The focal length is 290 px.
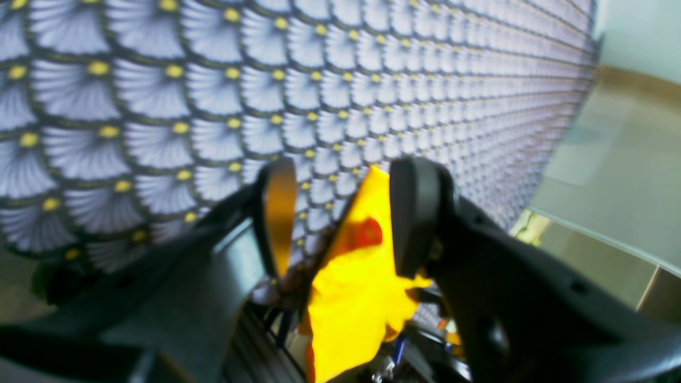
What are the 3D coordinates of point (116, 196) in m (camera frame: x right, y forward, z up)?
(-0.113, 0.142, -0.001)

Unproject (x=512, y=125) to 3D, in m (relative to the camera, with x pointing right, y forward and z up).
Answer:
(0.277, 0.479, 0.115)

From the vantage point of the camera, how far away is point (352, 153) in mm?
247

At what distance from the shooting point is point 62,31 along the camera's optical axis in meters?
0.109

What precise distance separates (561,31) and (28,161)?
2.111ft

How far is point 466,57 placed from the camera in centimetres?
30.4

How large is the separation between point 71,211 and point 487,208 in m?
0.601

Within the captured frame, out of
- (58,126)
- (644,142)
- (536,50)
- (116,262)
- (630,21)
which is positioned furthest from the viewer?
(644,142)

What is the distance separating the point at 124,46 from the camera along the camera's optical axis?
0.400 ft

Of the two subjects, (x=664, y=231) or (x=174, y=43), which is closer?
(x=174, y=43)

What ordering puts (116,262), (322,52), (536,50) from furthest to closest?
(536,50), (322,52), (116,262)

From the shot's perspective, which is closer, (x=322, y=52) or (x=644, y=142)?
(x=322, y=52)

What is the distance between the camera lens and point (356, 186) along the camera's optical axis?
0.270 metres

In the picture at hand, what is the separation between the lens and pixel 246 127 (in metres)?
0.173

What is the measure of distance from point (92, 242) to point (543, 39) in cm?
56.9

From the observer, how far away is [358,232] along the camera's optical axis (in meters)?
0.274

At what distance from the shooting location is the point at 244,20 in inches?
5.87

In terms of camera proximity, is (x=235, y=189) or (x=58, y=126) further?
(x=235, y=189)

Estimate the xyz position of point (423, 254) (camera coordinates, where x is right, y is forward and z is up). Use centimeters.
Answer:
(2.6, 9.6, -2.0)

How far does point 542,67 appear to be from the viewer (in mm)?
470

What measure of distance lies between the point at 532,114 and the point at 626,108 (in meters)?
0.400

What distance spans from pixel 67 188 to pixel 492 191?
587mm

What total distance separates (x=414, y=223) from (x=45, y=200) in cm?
15.7
